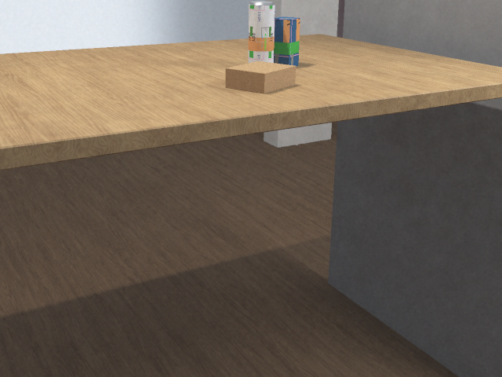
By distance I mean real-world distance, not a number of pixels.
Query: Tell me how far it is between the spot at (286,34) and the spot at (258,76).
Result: 26.5 centimetres
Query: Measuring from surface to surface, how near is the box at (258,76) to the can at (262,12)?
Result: 9.9 centimetres
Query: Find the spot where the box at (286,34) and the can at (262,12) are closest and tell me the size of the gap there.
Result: 0.6 centimetres
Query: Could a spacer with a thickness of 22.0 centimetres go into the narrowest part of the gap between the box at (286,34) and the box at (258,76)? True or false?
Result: false
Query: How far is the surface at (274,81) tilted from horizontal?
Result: 90 degrees
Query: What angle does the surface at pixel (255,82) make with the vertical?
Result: 0 degrees
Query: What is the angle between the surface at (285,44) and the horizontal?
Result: 90 degrees
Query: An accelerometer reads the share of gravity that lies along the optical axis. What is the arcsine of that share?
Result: 20 degrees
